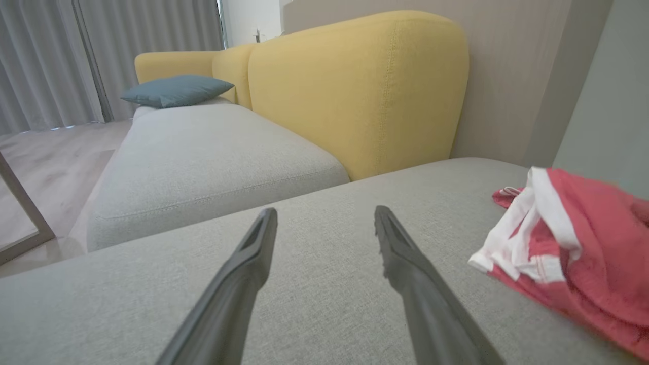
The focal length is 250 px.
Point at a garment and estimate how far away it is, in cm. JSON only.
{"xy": [564, 250], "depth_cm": 19.7}
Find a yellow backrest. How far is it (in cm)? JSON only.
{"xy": [357, 80], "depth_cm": 58.9}
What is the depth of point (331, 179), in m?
0.613
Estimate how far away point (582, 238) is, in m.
0.189
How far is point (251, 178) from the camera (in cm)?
53.0
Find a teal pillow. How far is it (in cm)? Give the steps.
Pixel: (183, 90)
Endpoints: (121, 96), (233, 85)
Size in the image = sqrt((233 - 121)^2 + (96 - 85)^2) = 113 px
True size: about 66.0 cm
Distance from the camera = focal length * true size / size in the image = 250 * 66.0 / 113 = 146.0 cm
